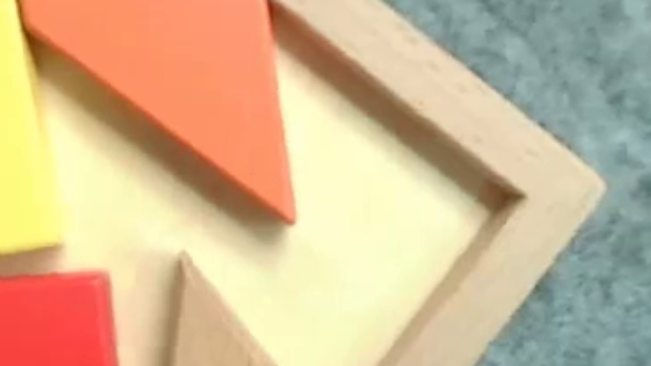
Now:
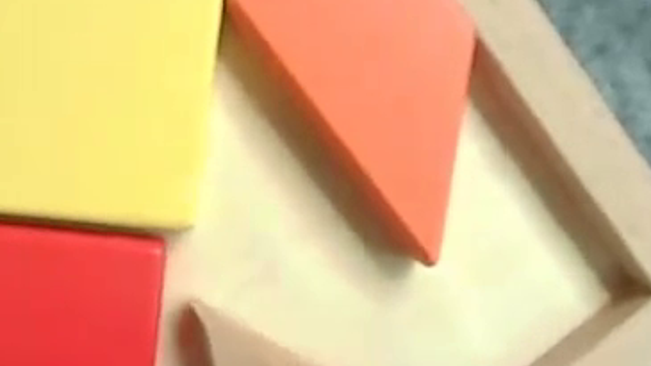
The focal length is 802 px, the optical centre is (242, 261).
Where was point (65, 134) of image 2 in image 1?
out of view
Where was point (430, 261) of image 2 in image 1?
[291, 221]
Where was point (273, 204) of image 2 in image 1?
[134, 204]
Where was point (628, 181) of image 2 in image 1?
[459, 96]
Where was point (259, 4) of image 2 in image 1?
[57, 25]
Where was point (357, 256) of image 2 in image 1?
[227, 233]
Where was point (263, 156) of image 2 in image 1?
[111, 163]
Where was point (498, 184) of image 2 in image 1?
[342, 132]
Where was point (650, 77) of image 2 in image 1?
out of view
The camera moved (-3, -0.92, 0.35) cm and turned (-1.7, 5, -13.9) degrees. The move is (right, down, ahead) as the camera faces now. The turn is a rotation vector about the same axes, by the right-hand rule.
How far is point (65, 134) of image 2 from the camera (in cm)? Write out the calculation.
In image 1: out of view, so can't triangulate
Depth by eye ~ 11.0 cm
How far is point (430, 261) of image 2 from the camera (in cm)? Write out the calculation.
In image 1: (291, 221)
Lens distortion: small
Without the rotation = (291, 221) rotated by (1.7, -5, 13.9) degrees = (233, 202)
Disparity in x = 233 - 430 = -197 px
Pixels from centre = 233 - 242 = -9 px
Depth = (focal length * move right - pixels from centre * move ahead) / disparity = (802 * (-3) - (-9) * 0.35) / (-197) = (-2406 - (-3.15)) / (-197) = -2402.85 / (-197) = 12.2 cm
